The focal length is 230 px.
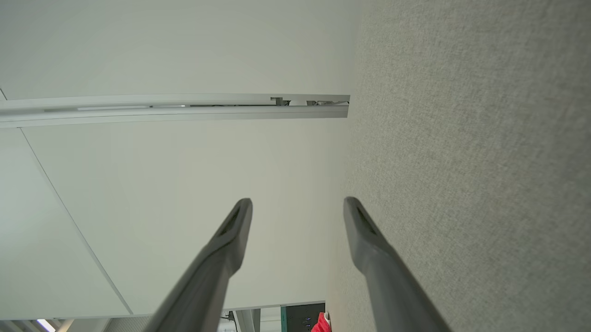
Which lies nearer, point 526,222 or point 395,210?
point 526,222

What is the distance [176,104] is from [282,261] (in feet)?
2.320

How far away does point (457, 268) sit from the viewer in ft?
0.488

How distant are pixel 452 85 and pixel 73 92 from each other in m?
0.903

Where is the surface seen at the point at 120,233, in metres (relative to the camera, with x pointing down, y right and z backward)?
(0.182, -0.646, -0.830)

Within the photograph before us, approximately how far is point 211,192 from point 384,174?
2.215 feet

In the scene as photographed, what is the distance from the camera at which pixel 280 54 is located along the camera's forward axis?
0.621 meters

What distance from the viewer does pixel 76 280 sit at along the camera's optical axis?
0.870 m

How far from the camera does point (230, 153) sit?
74.0 centimetres

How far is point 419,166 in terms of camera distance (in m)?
0.185

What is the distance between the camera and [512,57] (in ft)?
0.362

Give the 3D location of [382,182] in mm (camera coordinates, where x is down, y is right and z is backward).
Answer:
(-2, 97, -250)

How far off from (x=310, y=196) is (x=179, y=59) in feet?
1.898

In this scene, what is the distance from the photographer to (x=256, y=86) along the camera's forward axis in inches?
25.93

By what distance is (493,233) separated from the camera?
4.87 inches

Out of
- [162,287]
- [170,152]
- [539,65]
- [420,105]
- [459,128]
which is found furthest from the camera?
[162,287]

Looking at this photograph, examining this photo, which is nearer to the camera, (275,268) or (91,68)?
(91,68)

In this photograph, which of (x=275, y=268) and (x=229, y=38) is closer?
(x=229, y=38)

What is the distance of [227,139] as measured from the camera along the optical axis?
28.33 inches

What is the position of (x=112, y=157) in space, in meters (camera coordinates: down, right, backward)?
(-0.087, -0.573, -0.702)

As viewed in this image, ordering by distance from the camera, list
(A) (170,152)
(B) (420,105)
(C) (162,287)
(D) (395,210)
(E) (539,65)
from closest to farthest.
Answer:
(E) (539,65)
(B) (420,105)
(D) (395,210)
(A) (170,152)
(C) (162,287)

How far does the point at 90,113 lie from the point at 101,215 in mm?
362

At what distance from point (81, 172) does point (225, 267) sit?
0.924 meters
